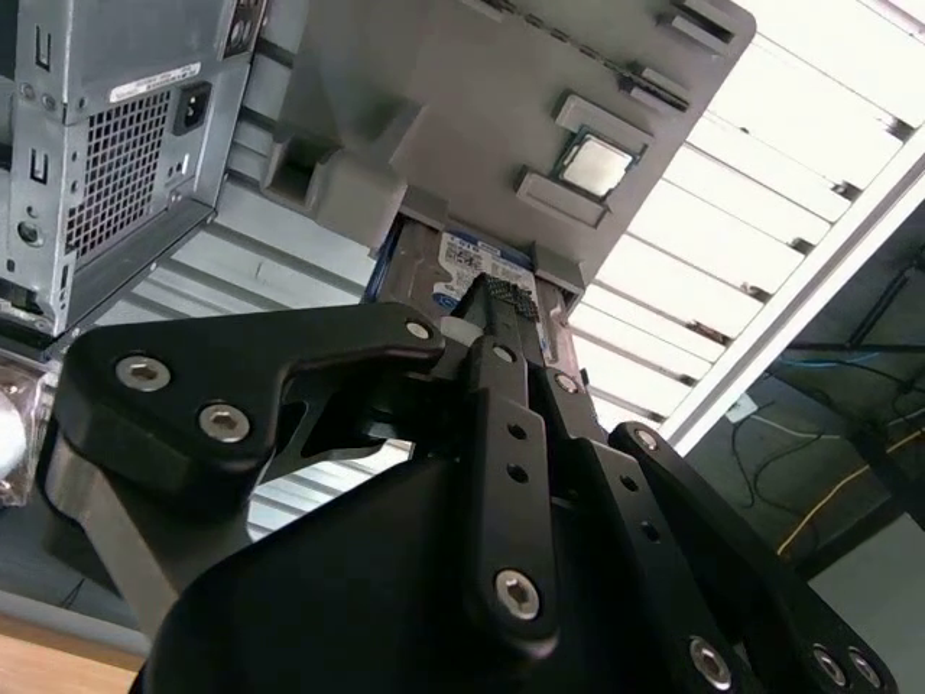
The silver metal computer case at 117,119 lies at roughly 23.4 cm from the camera.
